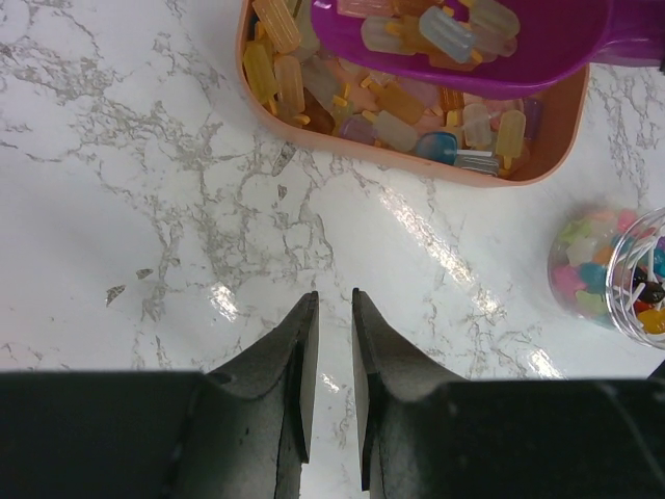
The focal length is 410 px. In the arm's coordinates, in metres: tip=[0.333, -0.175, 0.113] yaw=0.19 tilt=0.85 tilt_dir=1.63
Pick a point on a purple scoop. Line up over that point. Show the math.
Purple scoop: at (564, 35)
Spot straight below the gripper: (312, 274)
Gap right in the image ≈ 0.101 m
Gap up in the image ≈ 0.109 m
Image right, in the arm's axes = (cos(yaw), sin(yaw)) = (cos(0.19), sin(0.19)) = (0.982, 0.189)
Image up, in the arm's axes = (-sin(yaw), cos(yaw)) = (-0.189, 0.982)
Move = gap right × image right + gap up × image up = 0.101 × (0.982, 0.189) + 0.109 × (-0.189, 0.982) = (0.079, 0.126) m
New position = tip + move = (0.333, -0.175) + (0.079, 0.126) = (0.412, -0.049) m
Distance to move = √(0.079² + 0.126²) = 0.149 m
Lined up before moving (within 0.02 m)? 0.149 ≥ 0.02, so no
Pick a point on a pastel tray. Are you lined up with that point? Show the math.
Pastel tray: at (564, 98)
Spot straight below the gripper: (312, 274)
Gap right in the image ≈ 0.147 m
Gap up in the image ≈ 0.104 m
Image right, in the arm's axes = (cos(yaw), sin(yaw)) = (cos(0.19), sin(0.19)) = (0.982, 0.189)
Image up, in the arm's axes = (-sin(yaw), cos(yaw)) = (-0.189, 0.982)
Move = gap right × image right + gap up × image up = 0.147 × (0.982, 0.189) + 0.104 × (-0.189, 0.982) = (0.125, 0.130) m
New position = tip + move = (0.333, -0.175) + (0.125, 0.130) = (0.458, -0.045) m
Distance to move = √(0.125² + 0.130²) = 0.180 m
Lined up (within 0.02 m)? 0.180 ≥ 0.02, so no
